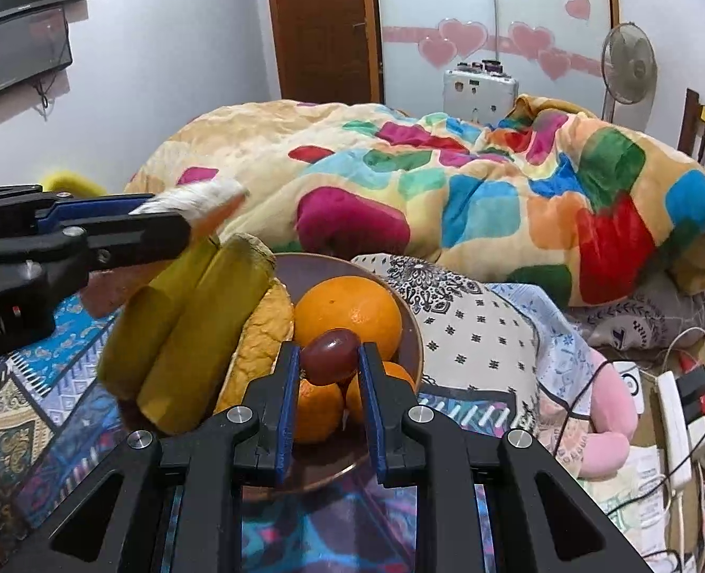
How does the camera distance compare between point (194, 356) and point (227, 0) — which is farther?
point (227, 0)

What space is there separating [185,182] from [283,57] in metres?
2.371

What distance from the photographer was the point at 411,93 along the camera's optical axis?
1691mm

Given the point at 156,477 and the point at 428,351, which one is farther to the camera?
the point at 428,351

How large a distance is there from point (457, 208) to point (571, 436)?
34.3 cm

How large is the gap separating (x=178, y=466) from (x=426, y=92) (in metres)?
2.050

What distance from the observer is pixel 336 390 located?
0.152 metres

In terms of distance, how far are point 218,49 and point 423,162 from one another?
200.2 centimetres

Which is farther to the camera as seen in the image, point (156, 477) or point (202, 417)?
point (202, 417)

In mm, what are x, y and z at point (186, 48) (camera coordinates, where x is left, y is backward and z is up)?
(943, -1353, 1400)

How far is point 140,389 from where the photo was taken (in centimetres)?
14.4

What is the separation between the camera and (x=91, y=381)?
0.599 feet

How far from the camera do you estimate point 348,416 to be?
158mm

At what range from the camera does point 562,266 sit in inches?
14.73

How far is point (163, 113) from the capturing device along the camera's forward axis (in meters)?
1.357

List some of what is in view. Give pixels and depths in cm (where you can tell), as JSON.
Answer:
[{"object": "golden crusty roll", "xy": [263, 336], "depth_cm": 14.5}, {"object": "round brown plate", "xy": [406, 325]}, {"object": "big round orange", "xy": [348, 315], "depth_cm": 16.4}, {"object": "small dark-red glossy grape-like fruit", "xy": [330, 349], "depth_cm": 11.5}]

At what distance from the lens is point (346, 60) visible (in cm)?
210.3

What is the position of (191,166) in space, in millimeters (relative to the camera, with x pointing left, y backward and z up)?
(327, -578, 245)
